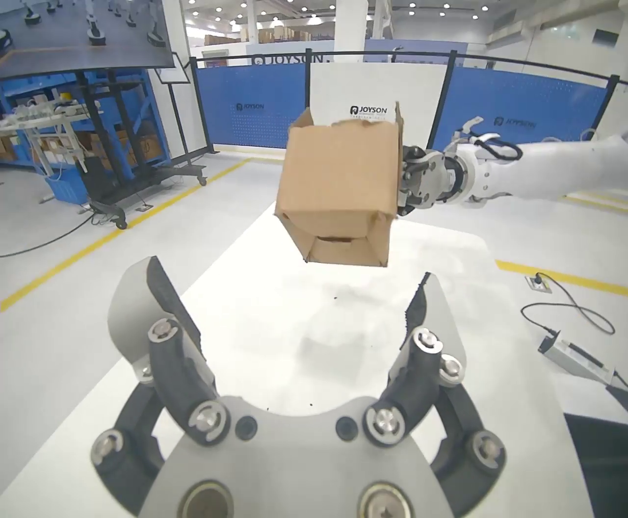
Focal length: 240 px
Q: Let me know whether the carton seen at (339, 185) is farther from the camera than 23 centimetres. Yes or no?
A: no
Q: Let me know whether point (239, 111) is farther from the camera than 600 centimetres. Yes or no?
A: no
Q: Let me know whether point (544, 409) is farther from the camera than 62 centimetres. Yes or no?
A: no
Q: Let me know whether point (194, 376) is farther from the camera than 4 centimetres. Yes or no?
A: yes
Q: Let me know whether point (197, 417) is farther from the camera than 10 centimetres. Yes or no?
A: no
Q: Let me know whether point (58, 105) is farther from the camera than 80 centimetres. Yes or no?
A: yes
